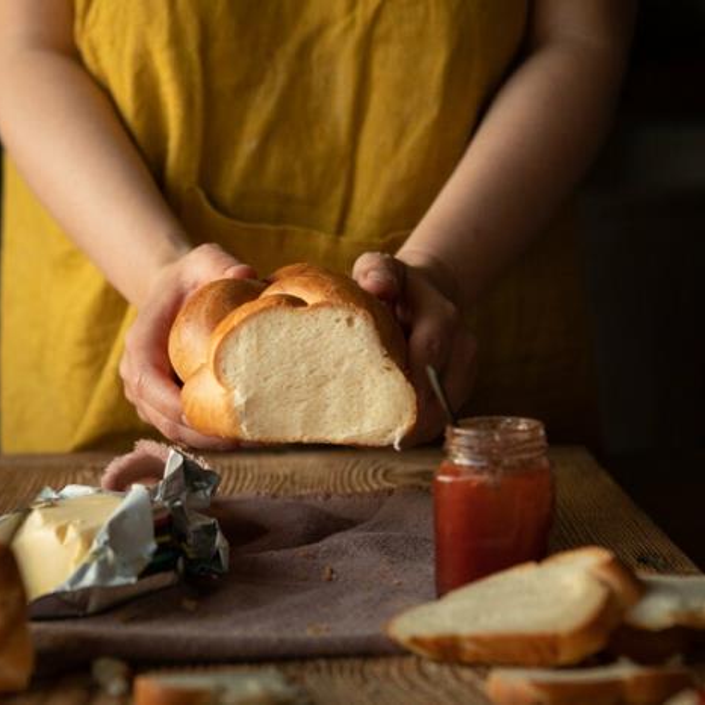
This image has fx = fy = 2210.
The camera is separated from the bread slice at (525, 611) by 1.11 m.
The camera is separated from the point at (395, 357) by 1.27 m.
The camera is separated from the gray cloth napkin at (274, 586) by 1.23 m.
